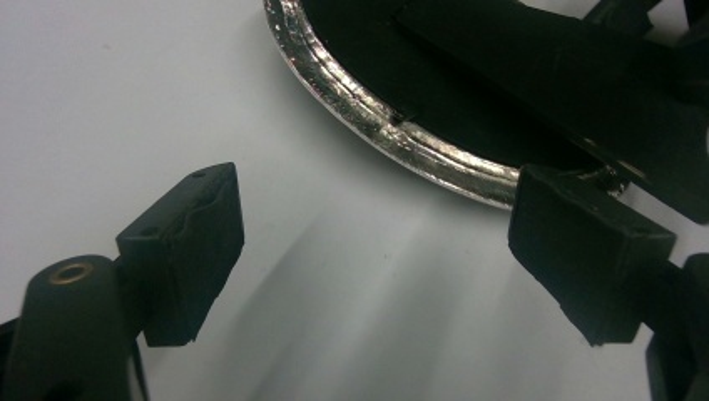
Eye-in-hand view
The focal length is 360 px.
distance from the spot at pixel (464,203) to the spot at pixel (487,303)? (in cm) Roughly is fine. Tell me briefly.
It comes to 4 cm.
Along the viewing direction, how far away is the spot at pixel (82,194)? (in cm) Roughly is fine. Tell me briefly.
Its depth is about 13 cm.
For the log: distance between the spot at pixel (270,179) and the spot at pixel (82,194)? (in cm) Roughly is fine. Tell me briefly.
Estimated: 6 cm.
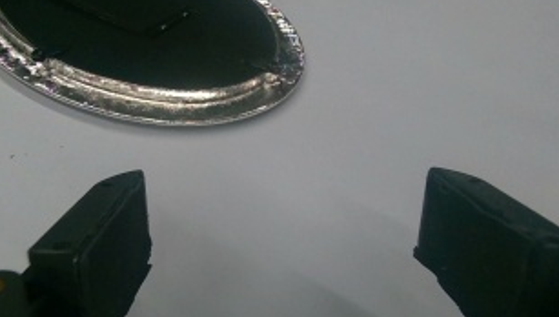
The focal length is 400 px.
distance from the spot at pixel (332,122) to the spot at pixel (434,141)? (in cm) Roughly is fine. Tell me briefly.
It comes to 5 cm.
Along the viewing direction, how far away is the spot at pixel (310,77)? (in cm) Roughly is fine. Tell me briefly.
Its depth is about 19 cm.
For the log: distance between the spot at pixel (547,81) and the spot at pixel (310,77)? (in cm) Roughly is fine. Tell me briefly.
Estimated: 14 cm.
